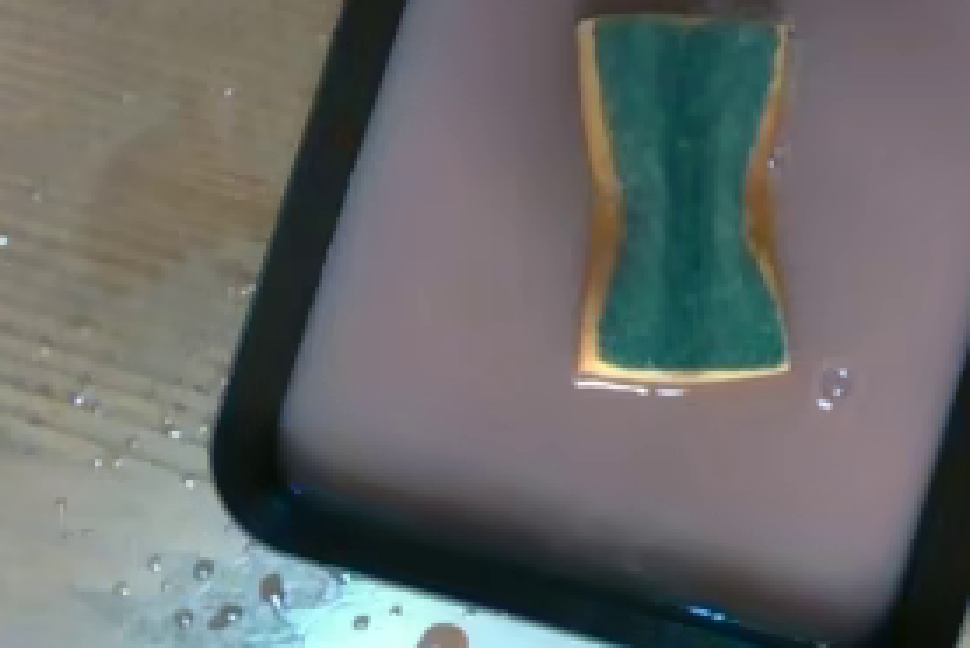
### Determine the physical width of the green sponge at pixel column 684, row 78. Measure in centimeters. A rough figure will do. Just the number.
4

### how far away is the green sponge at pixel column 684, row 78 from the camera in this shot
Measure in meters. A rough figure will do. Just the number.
0.28

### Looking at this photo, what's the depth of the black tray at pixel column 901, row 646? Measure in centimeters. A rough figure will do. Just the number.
31

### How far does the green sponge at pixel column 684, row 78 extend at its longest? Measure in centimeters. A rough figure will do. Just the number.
9

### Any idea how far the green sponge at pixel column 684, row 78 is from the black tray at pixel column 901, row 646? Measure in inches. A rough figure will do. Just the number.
7

